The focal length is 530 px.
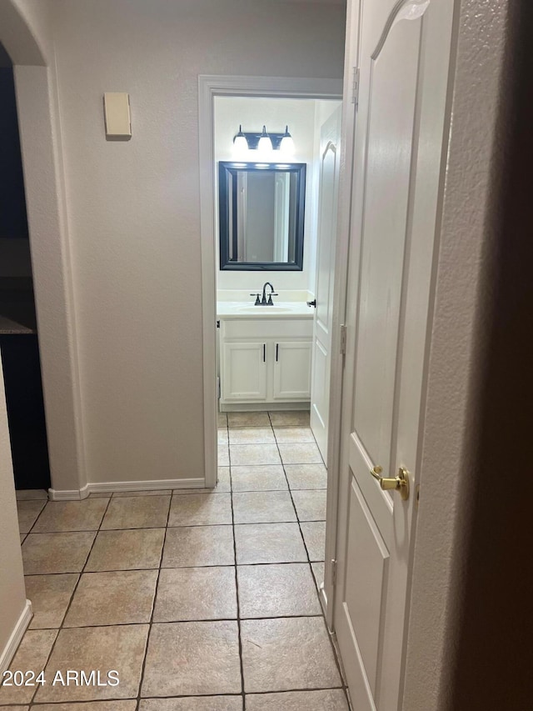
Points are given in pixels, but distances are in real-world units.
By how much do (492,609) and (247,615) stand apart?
1.48 metres

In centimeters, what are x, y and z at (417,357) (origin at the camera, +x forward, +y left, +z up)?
(106, -30, 0)

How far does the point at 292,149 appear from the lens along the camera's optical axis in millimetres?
4242

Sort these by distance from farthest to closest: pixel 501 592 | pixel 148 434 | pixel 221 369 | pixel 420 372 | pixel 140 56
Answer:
1. pixel 221 369
2. pixel 148 434
3. pixel 140 56
4. pixel 420 372
5. pixel 501 592

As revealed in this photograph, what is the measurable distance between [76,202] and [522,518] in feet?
8.25

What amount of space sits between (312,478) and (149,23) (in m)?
2.56

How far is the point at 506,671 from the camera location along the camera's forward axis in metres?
0.80

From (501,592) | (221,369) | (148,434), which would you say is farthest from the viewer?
(221,369)

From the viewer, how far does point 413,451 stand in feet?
3.58

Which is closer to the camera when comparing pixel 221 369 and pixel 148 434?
pixel 148 434

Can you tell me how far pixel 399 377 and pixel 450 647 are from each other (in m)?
0.55

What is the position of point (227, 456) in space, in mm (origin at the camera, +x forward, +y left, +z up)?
(3508, 258, -672)

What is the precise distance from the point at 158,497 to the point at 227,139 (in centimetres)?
285

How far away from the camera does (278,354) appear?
13.4 ft

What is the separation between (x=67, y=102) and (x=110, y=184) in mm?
411

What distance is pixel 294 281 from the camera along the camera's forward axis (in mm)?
4531

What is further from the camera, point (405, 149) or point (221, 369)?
point (221, 369)

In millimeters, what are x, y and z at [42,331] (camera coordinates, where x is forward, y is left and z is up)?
(2695, 1145, 124)

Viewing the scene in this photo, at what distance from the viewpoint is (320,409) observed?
3586 mm

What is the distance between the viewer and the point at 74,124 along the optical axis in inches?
101

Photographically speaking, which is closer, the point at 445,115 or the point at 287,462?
the point at 445,115

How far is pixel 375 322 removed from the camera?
54.2 inches

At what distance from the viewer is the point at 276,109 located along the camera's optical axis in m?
4.23
